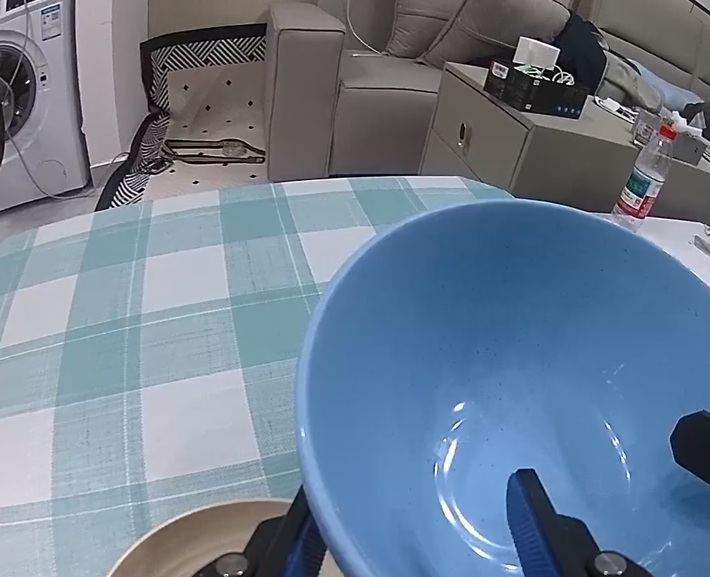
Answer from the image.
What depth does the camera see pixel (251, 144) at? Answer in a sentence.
The range from the camera to pixel (251, 144) is 162.0 cm.
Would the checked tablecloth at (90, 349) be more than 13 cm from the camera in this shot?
yes
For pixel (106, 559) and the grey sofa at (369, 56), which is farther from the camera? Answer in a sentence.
Between pixel (106, 559) and the grey sofa at (369, 56), the greater distance from the camera belongs to the grey sofa at (369, 56).
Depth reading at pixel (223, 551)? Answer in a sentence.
In this image, the depth of pixel (223, 551) is roughly 19.0 cm.
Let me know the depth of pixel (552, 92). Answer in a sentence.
Seen from the camera, pixel (552, 92) lies at a depth of 72.3 cm.
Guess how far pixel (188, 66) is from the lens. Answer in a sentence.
From the lens, pixel (188, 66) is about 165.2 cm away.
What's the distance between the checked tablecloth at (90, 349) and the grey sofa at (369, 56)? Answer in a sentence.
The distance separating the checked tablecloth at (90, 349) and the grey sofa at (369, 56) is roughly 152.1 cm.
